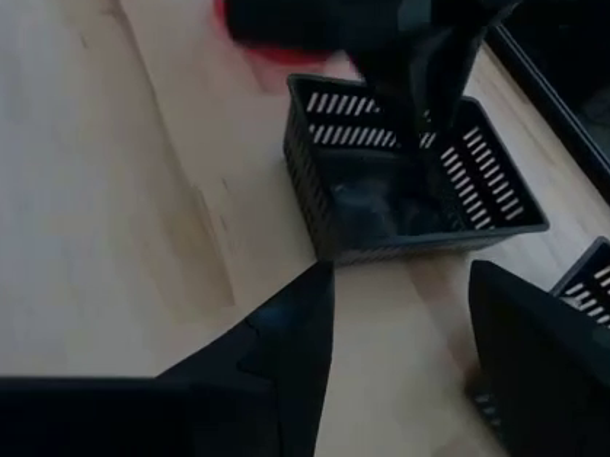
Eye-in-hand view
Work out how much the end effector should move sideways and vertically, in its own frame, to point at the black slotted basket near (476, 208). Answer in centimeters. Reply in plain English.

In gripper coordinates, pointing the fingers straight at the black slotted basket near (476, 208) calls for a shift of 7.5 cm to the right and 7.0 cm down.

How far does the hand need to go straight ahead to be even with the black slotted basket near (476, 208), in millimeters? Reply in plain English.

Along the tool axis, the black slotted basket near (476, 208) sits beyond the tool tip by 215 mm.

